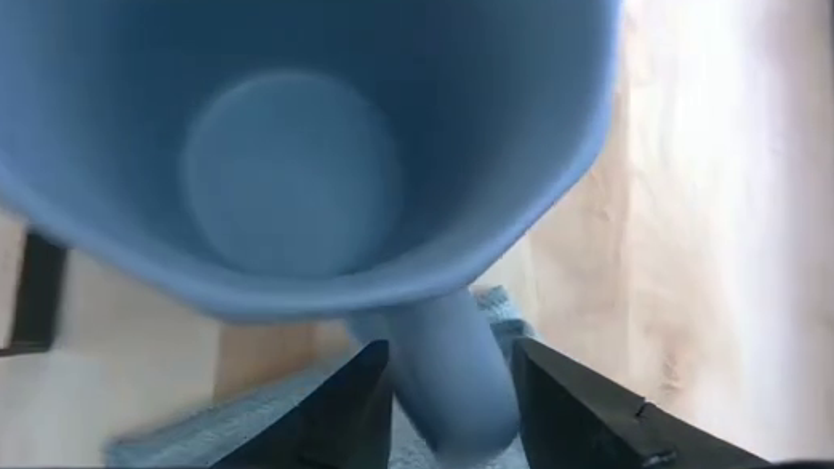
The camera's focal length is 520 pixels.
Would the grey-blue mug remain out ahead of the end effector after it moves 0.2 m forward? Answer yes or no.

No.

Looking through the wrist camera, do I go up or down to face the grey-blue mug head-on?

up

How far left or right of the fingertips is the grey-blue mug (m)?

left: 0.044

